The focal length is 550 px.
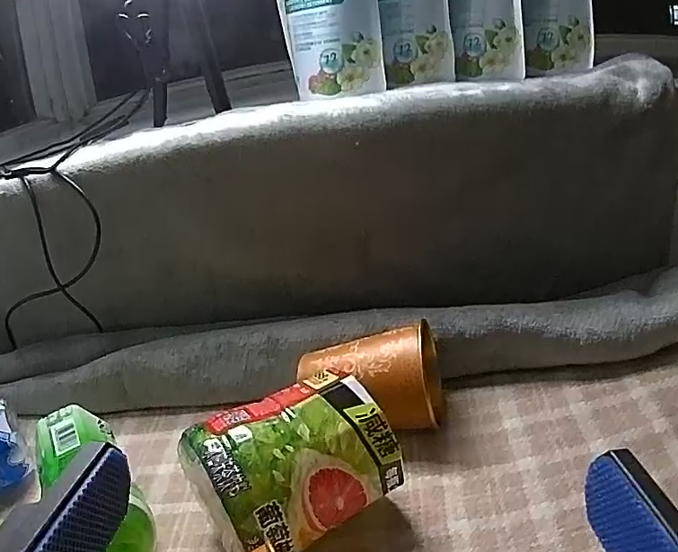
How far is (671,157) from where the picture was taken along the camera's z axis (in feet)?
1.17

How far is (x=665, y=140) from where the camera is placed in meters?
0.35

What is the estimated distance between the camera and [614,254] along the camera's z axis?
392 millimetres

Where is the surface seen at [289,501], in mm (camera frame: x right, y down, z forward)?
(-23, 101, 235)

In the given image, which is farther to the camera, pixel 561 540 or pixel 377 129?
pixel 377 129

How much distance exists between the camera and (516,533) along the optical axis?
0.26 m

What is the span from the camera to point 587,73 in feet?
1.21

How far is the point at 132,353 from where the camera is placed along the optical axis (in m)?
0.40

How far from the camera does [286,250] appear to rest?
0.40 m

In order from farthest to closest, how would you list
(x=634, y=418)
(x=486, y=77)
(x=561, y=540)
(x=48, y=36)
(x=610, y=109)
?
(x=48, y=36) > (x=486, y=77) > (x=610, y=109) > (x=634, y=418) > (x=561, y=540)

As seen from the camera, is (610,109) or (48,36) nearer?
(610,109)

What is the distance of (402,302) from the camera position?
0.41 meters

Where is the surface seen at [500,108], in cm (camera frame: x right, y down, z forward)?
(10.9, -11.5, 35.4)

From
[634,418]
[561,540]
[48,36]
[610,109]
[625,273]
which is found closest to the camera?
[561,540]

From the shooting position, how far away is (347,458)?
0.25 m

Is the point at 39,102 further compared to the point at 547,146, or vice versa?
the point at 39,102

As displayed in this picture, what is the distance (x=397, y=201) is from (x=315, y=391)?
16.1 centimetres

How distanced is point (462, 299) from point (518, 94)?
6.16 inches

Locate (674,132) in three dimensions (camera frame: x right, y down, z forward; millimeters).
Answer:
(250, -109, 349)

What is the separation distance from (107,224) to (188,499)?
0.21 m

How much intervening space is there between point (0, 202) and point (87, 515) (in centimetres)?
38.9

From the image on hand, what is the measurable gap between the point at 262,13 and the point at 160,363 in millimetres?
893

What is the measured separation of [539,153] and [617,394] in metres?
0.17
